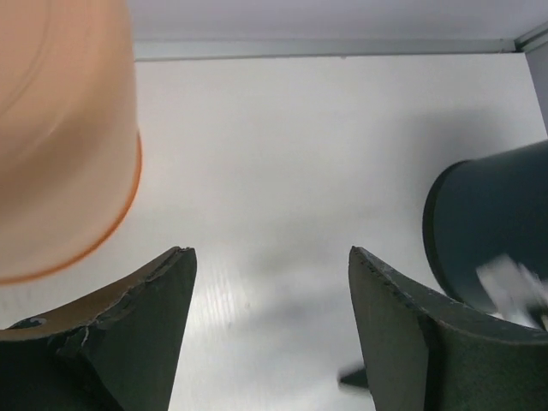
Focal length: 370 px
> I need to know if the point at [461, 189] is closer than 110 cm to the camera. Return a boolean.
True
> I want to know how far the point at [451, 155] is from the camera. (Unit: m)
0.579 m
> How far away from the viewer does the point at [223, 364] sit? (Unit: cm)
39.9 cm
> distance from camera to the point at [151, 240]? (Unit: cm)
39.5 cm
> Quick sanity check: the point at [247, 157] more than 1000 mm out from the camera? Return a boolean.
False
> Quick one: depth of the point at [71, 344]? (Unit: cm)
6.1 cm
